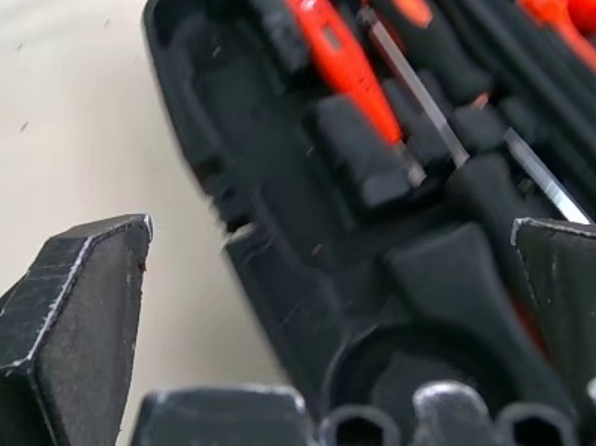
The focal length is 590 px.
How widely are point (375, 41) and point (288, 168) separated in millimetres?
72

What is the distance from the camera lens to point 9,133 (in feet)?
0.841

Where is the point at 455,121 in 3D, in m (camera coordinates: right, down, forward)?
(0.062, -0.040, 0.232)

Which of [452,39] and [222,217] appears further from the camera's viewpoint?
[452,39]

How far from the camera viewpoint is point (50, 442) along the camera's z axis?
0.062 m

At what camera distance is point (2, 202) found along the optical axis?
23.8 cm

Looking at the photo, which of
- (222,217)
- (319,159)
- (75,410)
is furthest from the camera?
(319,159)

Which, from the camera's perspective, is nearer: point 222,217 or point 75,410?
point 75,410

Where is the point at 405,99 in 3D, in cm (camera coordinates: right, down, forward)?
(4.3, -5.0, 24.1)

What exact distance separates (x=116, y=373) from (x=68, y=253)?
0.019 meters

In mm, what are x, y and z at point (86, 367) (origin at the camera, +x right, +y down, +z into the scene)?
(-25, 17, 70)

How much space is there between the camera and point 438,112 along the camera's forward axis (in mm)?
232

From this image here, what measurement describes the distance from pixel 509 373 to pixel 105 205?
160mm

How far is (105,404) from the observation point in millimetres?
76

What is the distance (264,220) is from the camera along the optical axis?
0.658 ft

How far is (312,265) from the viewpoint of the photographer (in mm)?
204

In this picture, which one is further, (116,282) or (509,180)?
(509,180)

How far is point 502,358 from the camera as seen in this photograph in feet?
0.599

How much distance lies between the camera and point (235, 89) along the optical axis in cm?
25.9

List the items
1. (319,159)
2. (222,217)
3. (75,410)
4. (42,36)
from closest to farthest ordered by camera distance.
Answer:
(75,410), (222,217), (319,159), (42,36)

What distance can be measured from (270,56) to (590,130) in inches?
5.29

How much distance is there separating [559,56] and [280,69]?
0.377 feet

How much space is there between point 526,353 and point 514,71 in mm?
122
